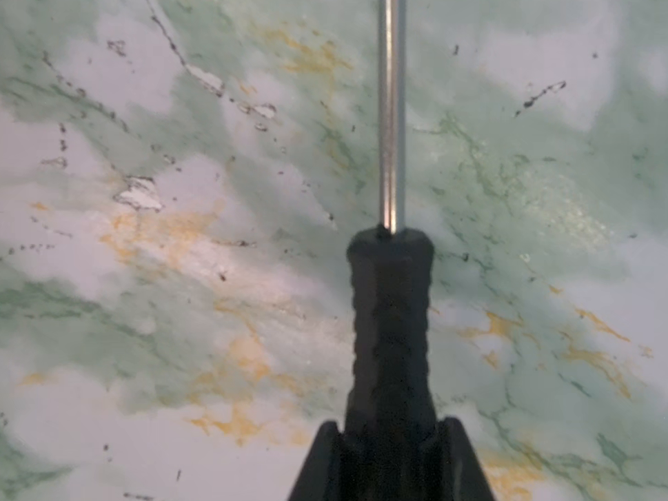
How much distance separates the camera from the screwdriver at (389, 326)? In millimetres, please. Roughly 80 mm from the viewpoint.
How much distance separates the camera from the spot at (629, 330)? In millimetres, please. Roughly 133 mm from the viewpoint.
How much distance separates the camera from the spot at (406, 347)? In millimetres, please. Roughly 80 mm from the viewpoint.
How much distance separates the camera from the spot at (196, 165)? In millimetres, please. Roughly 130 mm from the viewpoint.
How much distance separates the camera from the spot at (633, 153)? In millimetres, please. Roughly 117 mm from the viewpoint.
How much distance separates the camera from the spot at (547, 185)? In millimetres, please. Roughly 122 mm from the viewpoint.
